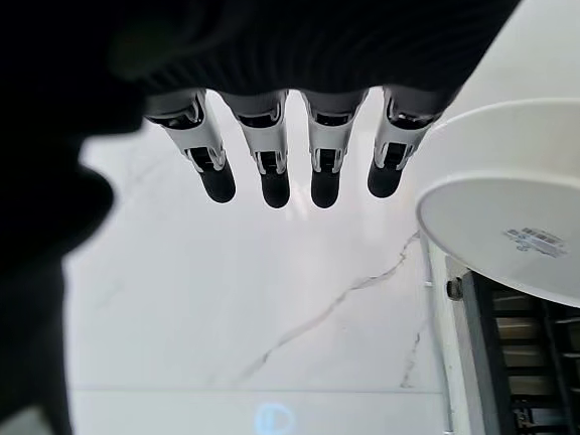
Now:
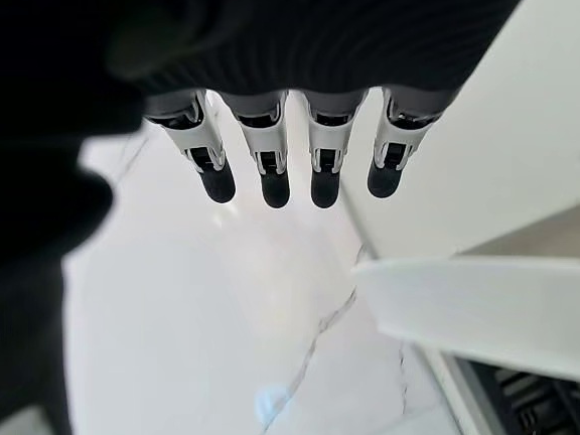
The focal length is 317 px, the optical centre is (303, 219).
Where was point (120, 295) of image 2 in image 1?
[192, 197]
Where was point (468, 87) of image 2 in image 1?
[561, 50]
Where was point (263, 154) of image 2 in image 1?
on the gripper
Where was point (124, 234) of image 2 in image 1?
hidden
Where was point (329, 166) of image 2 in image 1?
on the gripper
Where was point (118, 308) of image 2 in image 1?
[186, 207]
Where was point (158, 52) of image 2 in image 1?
on the gripper
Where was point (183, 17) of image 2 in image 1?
on the gripper
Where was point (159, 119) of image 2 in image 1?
on the gripper
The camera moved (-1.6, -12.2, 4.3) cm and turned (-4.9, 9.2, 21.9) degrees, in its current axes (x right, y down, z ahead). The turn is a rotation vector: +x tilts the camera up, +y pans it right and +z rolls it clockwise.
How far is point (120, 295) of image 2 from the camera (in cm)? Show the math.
Match in image 1: (192, 197)
Lens distortion: small
With the camera's turn undone = (192, 197) rotated by (4.9, -9.2, -21.9) degrees = (126, 224)
Shift in y = 224 - 295 = -71 px
Pixels from centre = 224 - 219 = 5 px
Depth = (focal length · move down - pixels from centre · move ahead) / shift = (317 · (-12.2) - 5 · 4.3) / (-71) = (-3867.4 - 21.5) / (-71) = -3888.9 / (-71) = 54.8 cm
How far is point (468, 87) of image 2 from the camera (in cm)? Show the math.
Match in image 1: (561, 50)
Lens distortion: small
With the camera's turn undone = (561, 50) rotated by (4.9, -9.2, -21.9) degrees = (419, -42)
Shift in y = -42 - 87 = -129 px
Pixels from centre = -42 - 219 = -261 px
Depth = (focal length · move down - pixels from centre · move ahead) / shift = (317 · (-12.2) - (-261) · 4.3) / (-129) = (-3867.4 - (-1122.3)) / (-129) = -2745.1 / (-129) = 21.3 cm
